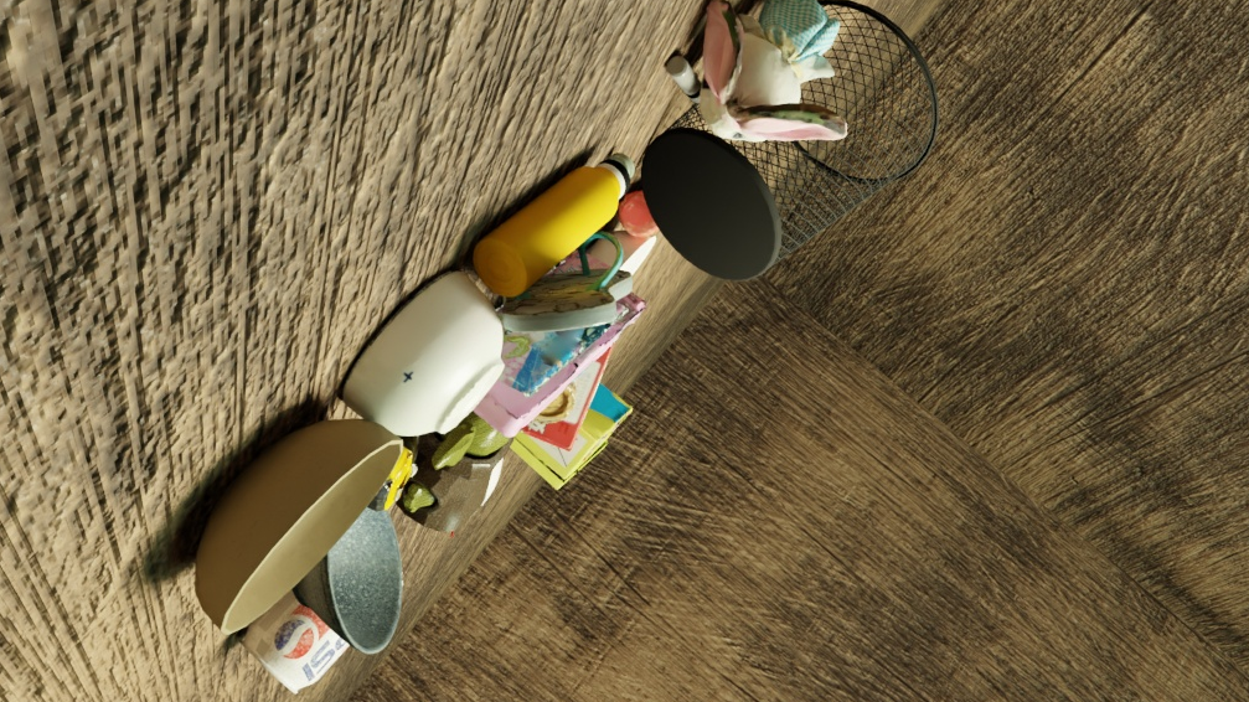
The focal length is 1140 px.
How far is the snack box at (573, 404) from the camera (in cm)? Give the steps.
Edges: (612, 346), (527, 434)
True size ≈ 12.5 cm
Apparent size = sqrt((612 - 527)^2 + (434 - 346)^2) = 122 px
Depth = focal length * true size / apparent size = 1140 * 12.5 / 122 = 116.8 cm
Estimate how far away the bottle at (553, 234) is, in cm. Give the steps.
Edges: (482, 282), (632, 161)
True size ≈ 13.0 cm
Apparent size = sqrt((632 - 482)^2 + (282 - 161)^2) = 193 px
Depth = focal length * true size / apparent size = 1140 * 13.0 / 193 = 76.8 cm
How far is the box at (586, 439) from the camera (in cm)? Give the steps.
Edges: (531, 468), (613, 392)
True size ≈ 13.6 cm
Apparent size = sqrt((613 - 531)^2 + (468 - 392)^2) = 112 px
Depth = focal length * true size / apparent size = 1140 * 13.6 / 112 = 138.4 cm
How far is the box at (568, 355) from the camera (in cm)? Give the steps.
Edges: (479, 417), (631, 276)
True size ≈ 16.8 cm
Apparent size = sqrt((631 - 479)^2 + (417 - 276)^2) = 207 px
Depth = focal length * true size / apparent size = 1140 * 16.8 / 207 = 92.5 cm
